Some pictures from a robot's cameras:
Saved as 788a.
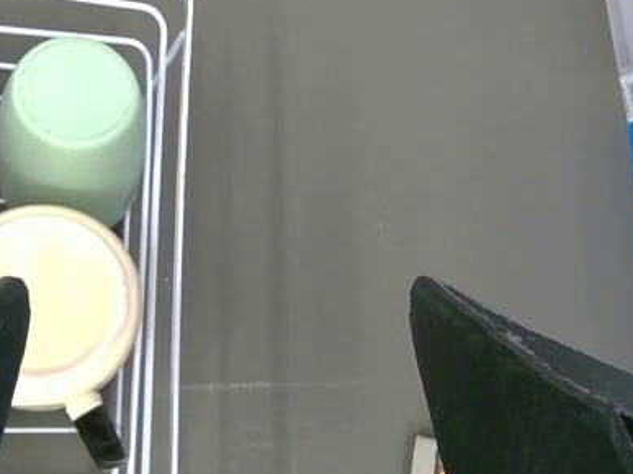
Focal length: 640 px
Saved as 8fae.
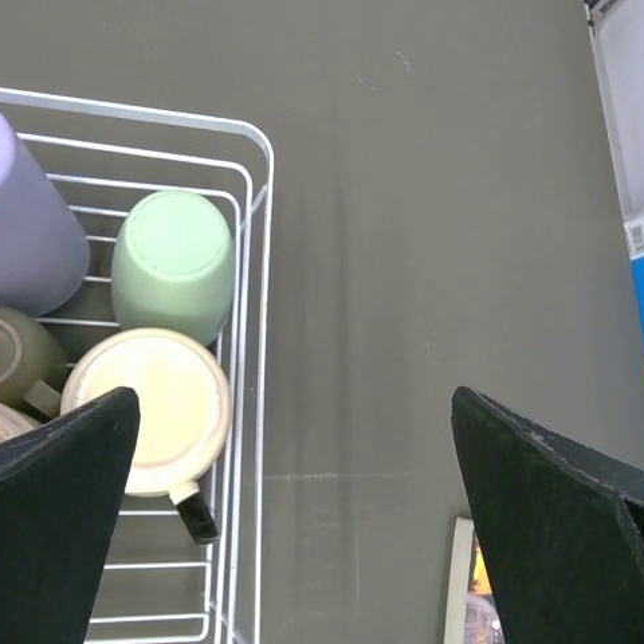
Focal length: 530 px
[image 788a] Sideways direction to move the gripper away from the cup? right
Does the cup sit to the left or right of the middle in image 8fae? left
